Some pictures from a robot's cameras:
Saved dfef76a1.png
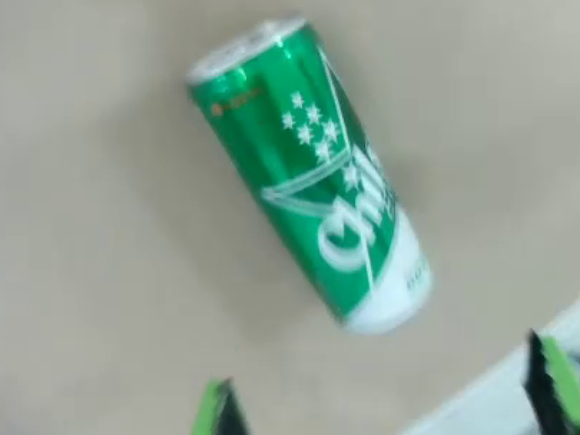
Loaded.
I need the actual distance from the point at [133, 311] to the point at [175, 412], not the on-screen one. 0.069 meters
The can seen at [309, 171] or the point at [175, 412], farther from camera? the point at [175, 412]
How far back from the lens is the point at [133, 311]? 0.243 meters
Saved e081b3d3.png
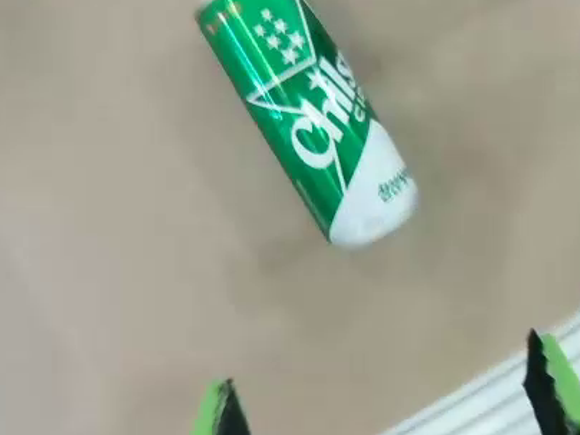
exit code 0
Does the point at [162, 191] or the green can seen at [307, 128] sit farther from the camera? the point at [162, 191]
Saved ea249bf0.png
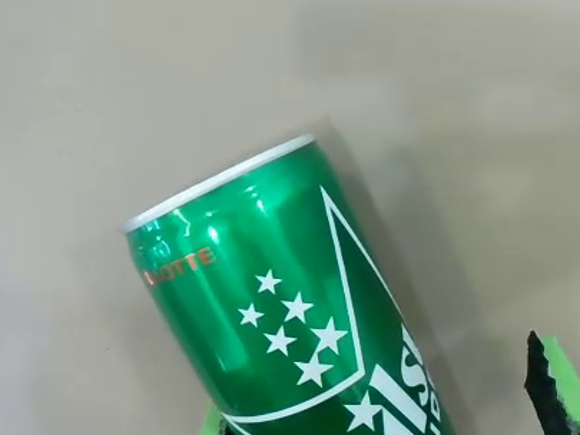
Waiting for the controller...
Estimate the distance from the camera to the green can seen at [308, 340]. 0.102 meters
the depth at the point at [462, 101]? 0.133 meters
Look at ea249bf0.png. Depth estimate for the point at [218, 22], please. 0.138 meters
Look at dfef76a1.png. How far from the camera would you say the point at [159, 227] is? 0.232 meters
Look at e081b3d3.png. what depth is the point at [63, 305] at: 0.298 meters
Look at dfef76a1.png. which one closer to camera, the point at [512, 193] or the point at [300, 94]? the point at [300, 94]
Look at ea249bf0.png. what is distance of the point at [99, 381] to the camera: 0.174 meters
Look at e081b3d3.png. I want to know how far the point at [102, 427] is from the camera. 0.315 meters
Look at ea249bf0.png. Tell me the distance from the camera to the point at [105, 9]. 0.142 meters
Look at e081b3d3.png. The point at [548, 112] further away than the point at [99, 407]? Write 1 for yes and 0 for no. 0
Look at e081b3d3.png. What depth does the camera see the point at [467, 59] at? 0.264 meters
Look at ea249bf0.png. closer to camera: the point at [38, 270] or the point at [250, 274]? the point at [250, 274]
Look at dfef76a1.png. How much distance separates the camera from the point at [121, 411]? 0.261 meters
